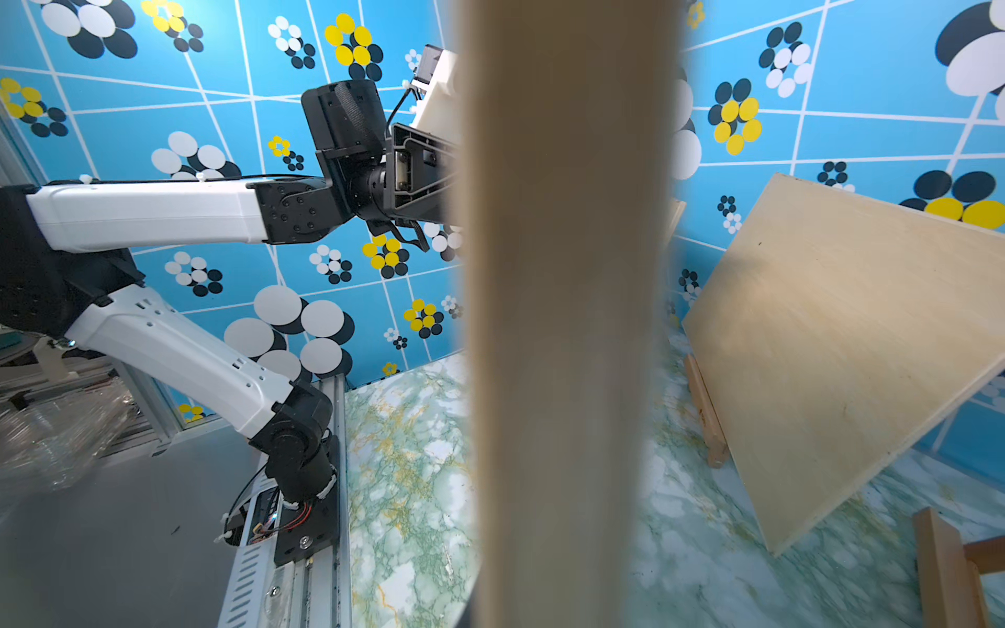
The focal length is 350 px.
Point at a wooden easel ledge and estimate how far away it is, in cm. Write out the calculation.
Pixel: (704, 402)
Edge pixels: (693, 357), (721, 467)
Size in pixels = √((721 − 693)² + (467 − 357)²) = 114 px
True size ≈ 17.9 cm
Depth = focal length × true size / size in pixels = 350 × 17.9 / 114 = 55.0 cm
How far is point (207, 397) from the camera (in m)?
0.39
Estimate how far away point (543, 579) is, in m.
0.06
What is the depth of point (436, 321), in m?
0.83
